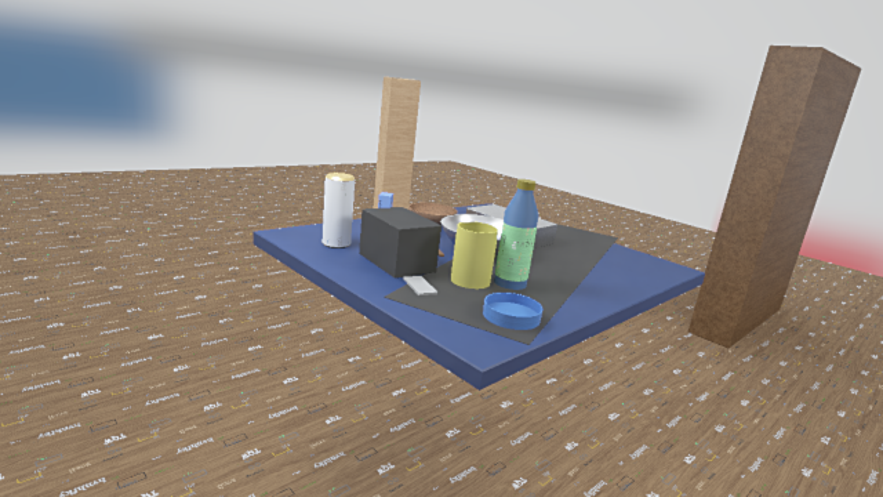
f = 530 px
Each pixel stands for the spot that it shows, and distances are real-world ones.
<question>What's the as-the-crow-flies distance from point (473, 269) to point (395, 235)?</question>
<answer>14.0 centimeters</answer>
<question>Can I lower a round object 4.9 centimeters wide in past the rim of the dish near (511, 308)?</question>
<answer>Yes</answer>
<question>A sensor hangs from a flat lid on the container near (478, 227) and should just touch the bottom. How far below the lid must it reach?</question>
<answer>9.2 centimeters</answer>
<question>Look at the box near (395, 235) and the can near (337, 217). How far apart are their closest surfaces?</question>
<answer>3.7 centimeters</answer>
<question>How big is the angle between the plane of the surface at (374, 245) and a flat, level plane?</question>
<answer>90 deg</answer>
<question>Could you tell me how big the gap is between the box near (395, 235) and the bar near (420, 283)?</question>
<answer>0.7 centimeters</answer>
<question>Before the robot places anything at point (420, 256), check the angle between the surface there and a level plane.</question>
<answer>90 deg</answer>
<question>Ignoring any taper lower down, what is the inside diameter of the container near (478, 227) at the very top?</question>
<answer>6.4 centimeters</answer>
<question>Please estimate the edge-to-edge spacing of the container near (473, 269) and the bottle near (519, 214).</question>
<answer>0.8 centimeters</answer>
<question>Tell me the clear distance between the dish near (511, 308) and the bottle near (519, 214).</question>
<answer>6.8 centimeters</answer>
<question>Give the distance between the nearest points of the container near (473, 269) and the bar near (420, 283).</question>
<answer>4.8 centimeters</answer>
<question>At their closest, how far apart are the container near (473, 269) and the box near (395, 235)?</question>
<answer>3.0 centimeters</answer>
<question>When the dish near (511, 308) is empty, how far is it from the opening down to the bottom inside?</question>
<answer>1.5 centimeters</answer>
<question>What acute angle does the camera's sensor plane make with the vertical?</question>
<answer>18 deg</answer>
